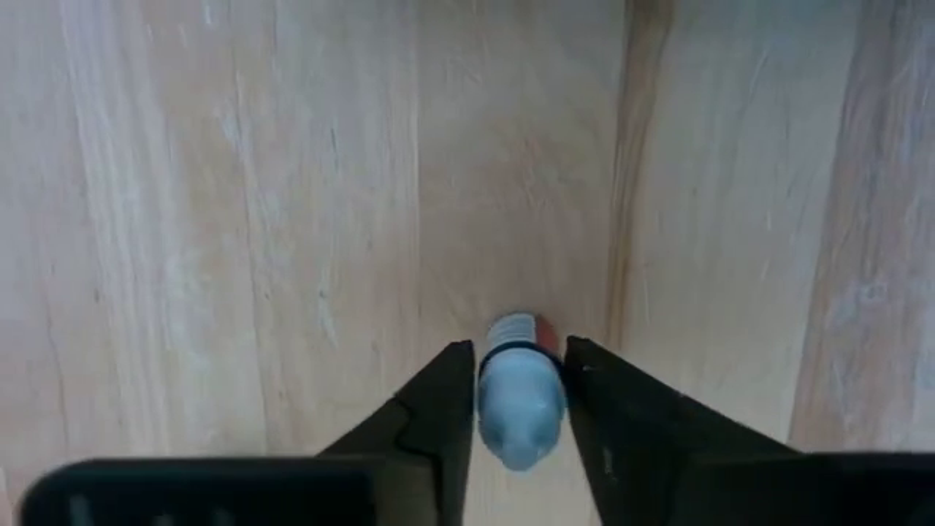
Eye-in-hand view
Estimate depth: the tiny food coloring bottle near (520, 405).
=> 3.3 inches.
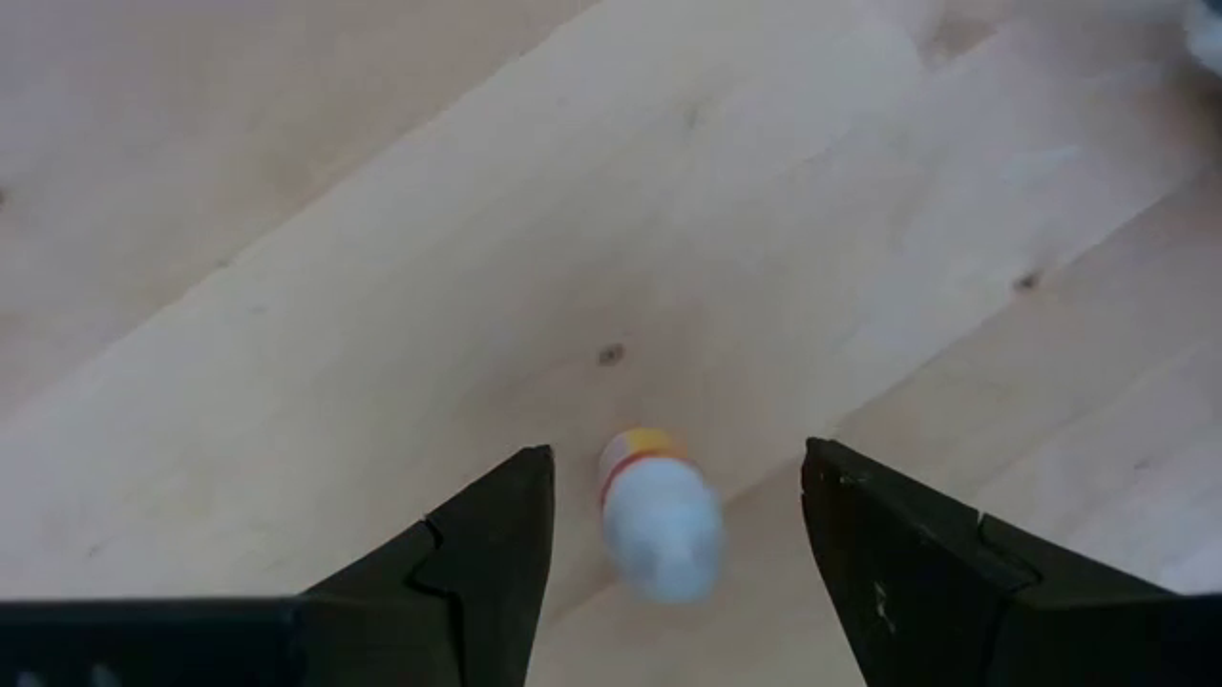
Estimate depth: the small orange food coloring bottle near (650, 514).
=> 3.5 inches.
